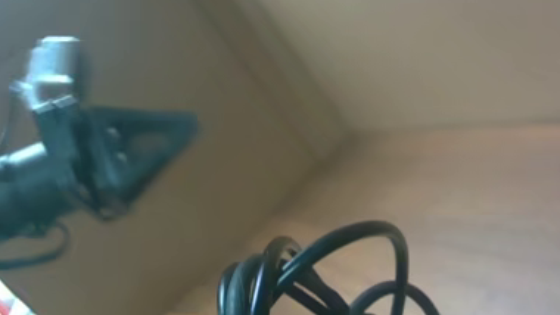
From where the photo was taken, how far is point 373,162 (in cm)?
97.9

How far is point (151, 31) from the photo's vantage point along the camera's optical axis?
100.4 centimetres

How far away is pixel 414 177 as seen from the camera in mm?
838

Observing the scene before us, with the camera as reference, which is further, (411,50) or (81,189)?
(411,50)

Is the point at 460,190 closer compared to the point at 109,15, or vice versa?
the point at 460,190

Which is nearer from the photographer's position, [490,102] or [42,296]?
[490,102]

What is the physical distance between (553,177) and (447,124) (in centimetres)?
28.4

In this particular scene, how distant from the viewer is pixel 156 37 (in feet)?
3.310

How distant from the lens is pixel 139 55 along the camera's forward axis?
994mm

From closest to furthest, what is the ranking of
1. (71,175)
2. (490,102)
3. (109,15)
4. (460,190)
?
(71,175) < (460,190) < (490,102) < (109,15)

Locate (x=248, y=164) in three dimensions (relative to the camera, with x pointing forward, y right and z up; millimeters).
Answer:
(1075, -74, -15)

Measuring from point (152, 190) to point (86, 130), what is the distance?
0.692m

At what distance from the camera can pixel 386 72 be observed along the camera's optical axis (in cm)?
91.7

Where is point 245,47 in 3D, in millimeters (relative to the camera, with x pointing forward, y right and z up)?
(1087, -81, 247)

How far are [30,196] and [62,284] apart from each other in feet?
2.320

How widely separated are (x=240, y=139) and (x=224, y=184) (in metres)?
0.109

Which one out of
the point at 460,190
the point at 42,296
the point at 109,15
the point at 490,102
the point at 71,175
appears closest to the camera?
the point at 71,175

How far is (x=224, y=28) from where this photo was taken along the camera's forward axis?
1069 mm

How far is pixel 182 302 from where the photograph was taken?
3.246 feet

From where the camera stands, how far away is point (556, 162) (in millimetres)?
646

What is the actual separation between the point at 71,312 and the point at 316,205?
0.545 m

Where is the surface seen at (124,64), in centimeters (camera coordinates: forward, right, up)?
(98.1, -32.6, 19.5)

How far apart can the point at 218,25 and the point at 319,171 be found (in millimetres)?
400
